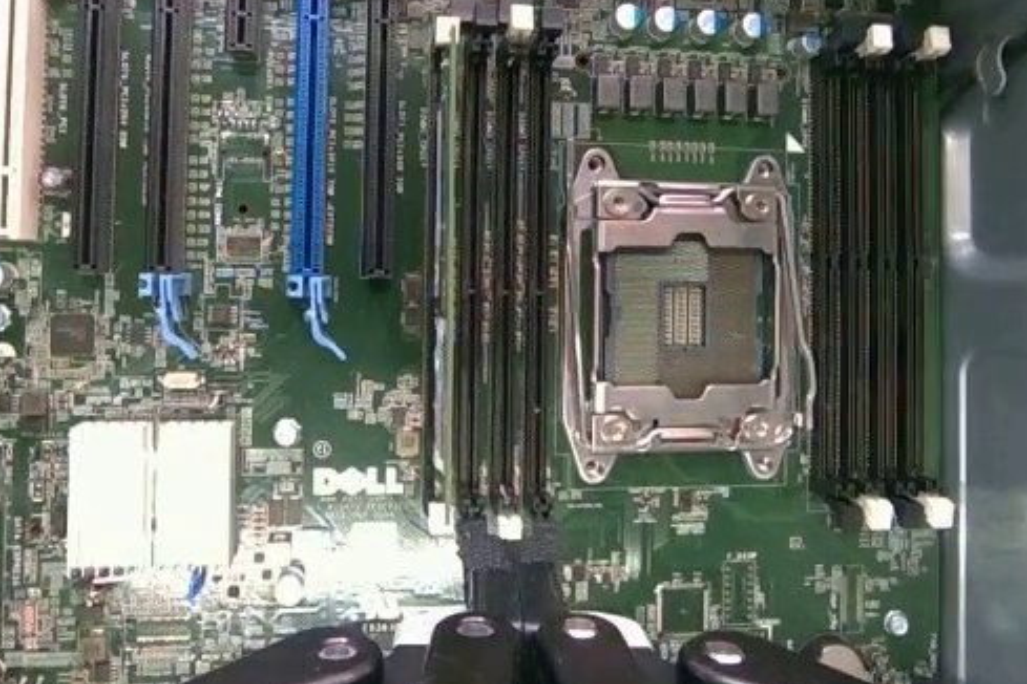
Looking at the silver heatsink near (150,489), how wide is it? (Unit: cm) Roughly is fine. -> 4 centimetres
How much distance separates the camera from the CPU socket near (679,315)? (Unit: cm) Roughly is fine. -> 26 centimetres
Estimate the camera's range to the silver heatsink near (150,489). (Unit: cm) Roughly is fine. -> 23 centimetres
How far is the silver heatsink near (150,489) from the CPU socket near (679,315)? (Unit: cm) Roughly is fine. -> 17 centimetres
